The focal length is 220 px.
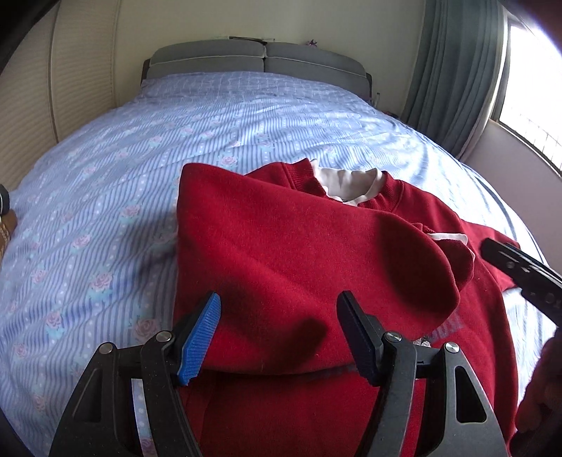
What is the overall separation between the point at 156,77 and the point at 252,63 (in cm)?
71.6

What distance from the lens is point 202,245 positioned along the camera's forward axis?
0.423 feet

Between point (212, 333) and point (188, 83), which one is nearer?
point (212, 333)

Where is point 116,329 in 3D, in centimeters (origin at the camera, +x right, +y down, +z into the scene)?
(-11.7, 6.6, 11.4)

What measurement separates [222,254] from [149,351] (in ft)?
0.246

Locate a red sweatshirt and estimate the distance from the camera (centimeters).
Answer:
[288,253], 14.2 centimeters

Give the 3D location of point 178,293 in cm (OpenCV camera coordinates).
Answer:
(-6.4, 3.5, 12.6)

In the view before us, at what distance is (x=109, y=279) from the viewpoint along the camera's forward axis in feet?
0.450

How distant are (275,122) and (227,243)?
39.4 cm

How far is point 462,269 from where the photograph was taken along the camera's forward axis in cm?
14.9

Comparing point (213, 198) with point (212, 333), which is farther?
point (213, 198)

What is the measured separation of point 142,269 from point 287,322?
0.124m

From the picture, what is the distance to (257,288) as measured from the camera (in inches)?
4.68

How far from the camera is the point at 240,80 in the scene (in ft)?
3.111

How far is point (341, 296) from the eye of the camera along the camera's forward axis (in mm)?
106

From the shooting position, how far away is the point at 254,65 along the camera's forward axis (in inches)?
47.04

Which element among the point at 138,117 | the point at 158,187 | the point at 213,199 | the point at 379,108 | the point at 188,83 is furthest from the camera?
the point at 379,108

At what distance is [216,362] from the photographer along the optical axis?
0.100 metres
